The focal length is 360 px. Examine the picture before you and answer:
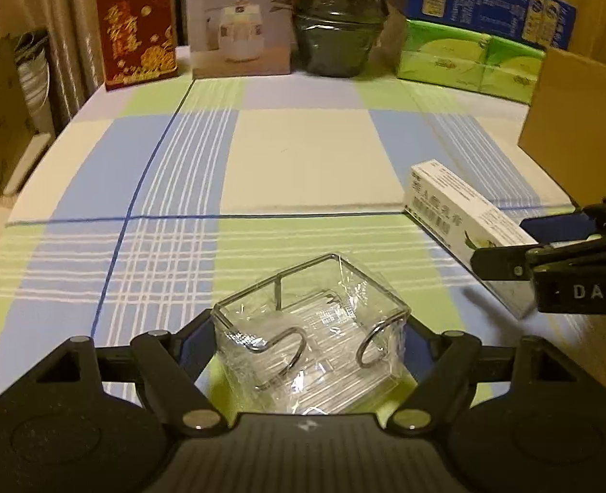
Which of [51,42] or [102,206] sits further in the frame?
[51,42]

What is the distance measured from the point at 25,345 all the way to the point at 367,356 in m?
0.200

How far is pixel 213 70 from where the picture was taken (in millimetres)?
428

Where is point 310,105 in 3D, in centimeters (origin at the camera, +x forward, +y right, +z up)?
(38.8, 0.8, 16.0)

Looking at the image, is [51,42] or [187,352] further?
[51,42]

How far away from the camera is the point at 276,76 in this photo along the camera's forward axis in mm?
445

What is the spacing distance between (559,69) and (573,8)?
24.2 cm

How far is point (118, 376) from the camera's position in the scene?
90mm

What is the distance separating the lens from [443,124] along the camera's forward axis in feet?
1.255

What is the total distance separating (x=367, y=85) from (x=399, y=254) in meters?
0.303

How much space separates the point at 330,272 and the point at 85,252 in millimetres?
177

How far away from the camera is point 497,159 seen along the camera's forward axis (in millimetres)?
337

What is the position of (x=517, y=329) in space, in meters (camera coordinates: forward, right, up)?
(0.197, 0.137, -0.054)

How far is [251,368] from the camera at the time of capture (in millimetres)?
130

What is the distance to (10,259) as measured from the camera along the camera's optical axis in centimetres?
21.2

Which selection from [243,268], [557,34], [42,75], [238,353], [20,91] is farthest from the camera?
[42,75]

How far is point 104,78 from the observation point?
1.287 feet

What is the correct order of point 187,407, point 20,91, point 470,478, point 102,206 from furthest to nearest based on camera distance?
point 20,91 → point 102,206 → point 187,407 → point 470,478

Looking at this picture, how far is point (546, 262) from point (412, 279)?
98 mm

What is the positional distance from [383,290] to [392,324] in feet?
0.067

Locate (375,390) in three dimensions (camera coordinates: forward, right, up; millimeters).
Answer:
(129, 28, -55)

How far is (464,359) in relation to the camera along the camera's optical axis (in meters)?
0.084

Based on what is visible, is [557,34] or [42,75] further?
[42,75]
